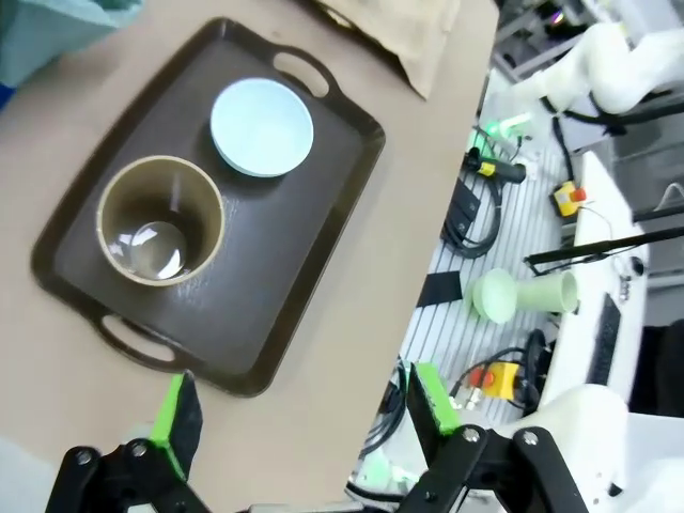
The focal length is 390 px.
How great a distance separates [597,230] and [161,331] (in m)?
1.152

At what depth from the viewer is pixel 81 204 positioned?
0.342 meters

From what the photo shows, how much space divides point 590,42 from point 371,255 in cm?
72.1

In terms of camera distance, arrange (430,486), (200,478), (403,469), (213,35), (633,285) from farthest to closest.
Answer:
(633,285)
(403,469)
(213,35)
(200,478)
(430,486)

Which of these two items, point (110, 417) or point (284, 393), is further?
point (284, 393)

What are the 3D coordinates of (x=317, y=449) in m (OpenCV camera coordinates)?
(-0.019, 0.226, 0.437)

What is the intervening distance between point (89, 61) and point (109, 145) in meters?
0.132

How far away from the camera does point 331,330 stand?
18.30 inches

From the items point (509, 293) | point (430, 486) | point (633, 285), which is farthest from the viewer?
point (633, 285)

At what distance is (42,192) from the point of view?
12.77 inches

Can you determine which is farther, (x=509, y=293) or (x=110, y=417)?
(x=509, y=293)

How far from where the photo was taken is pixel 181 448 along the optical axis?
0.103m

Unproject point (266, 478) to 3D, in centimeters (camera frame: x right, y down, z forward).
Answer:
(-7.9, 25.0, 40.3)

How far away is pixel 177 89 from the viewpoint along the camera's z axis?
0.404 meters

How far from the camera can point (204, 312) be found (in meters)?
0.394

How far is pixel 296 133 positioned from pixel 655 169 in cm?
374.3

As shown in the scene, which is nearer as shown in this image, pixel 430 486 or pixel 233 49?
pixel 430 486

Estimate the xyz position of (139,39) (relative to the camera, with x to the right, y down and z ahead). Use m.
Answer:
(-0.243, -0.282, 0.385)

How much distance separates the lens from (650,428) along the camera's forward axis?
2.276 ft

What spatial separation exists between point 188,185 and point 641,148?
13.035ft

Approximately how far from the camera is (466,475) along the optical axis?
0.088 m

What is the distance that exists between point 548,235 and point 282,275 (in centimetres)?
83.2

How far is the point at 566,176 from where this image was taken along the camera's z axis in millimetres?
1051
